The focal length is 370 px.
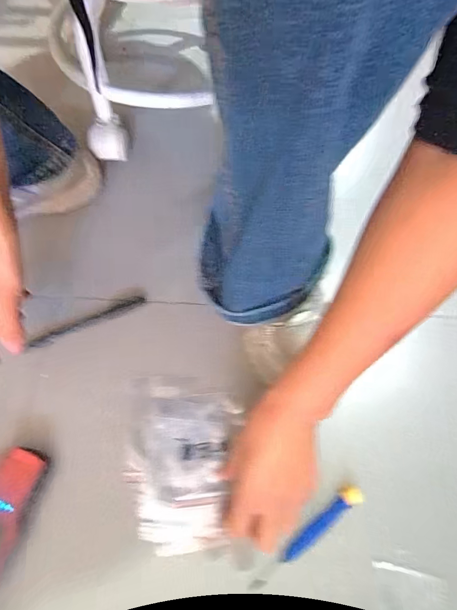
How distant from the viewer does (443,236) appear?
0.640 feet

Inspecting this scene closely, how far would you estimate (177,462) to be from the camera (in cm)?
36.0

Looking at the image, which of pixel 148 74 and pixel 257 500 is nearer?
pixel 257 500

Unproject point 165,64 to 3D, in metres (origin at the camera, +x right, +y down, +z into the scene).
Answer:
(-0.111, -0.425, 0.654)

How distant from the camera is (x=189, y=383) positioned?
40.1 cm

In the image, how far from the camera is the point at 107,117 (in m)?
0.486

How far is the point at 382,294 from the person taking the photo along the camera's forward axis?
23.0cm

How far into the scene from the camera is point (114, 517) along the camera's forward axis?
0.340 meters

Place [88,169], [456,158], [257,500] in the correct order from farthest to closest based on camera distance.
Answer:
[88,169] → [257,500] → [456,158]

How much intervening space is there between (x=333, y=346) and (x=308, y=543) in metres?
0.189

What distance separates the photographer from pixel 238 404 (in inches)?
14.92

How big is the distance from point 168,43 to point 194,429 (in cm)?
64.1

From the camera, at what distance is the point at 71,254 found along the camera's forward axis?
46.3 cm

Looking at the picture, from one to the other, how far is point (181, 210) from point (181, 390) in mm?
252

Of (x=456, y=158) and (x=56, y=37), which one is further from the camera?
(x=56, y=37)

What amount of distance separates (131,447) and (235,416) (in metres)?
0.108

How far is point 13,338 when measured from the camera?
324mm

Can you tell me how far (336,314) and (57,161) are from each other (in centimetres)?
35.0

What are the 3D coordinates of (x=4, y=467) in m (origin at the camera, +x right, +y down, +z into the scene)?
(-0.207, 0.150, 0.342)

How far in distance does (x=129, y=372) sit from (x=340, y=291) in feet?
0.832

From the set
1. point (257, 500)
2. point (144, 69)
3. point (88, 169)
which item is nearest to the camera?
point (257, 500)

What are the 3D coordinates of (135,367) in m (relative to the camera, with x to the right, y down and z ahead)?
(-0.104, 0.069, 0.412)

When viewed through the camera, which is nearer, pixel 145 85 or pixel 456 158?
pixel 456 158
